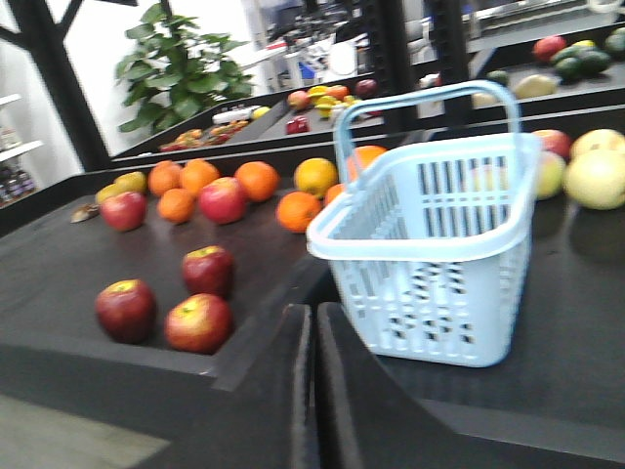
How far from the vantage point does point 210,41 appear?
9.849ft

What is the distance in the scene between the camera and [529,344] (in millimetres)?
477

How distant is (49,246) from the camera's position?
3.901 feet

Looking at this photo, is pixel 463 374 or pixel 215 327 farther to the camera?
pixel 215 327

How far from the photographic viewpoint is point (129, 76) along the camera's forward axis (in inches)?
115.50

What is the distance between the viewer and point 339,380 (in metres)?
0.082

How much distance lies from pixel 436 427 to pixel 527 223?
0.386 metres

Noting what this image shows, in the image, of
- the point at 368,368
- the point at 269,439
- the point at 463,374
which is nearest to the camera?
the point at 269,439

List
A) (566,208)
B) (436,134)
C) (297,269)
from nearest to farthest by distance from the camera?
(297,269), (566,208), (436,134)

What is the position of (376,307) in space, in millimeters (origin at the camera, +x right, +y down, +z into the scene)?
(65, 86, 472)

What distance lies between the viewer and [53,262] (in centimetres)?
107.5

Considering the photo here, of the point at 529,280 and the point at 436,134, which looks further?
the point at 436,134

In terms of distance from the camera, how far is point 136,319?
25.38 inches

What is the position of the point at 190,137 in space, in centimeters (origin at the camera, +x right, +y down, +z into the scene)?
(-47.4, -32.8, 193.8)

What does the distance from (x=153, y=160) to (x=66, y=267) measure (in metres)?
0.594

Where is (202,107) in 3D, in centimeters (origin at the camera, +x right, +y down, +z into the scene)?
(-64.5, -67.2, 292.4)

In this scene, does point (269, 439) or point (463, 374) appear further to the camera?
point (463, 374)

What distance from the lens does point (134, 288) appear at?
65.4 cm

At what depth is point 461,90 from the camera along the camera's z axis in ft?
1.484

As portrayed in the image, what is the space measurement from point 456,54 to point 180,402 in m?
0.779

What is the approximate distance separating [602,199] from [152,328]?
0.640 metres

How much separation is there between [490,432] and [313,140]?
99.2 centimetres

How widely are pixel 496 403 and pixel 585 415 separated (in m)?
0.068
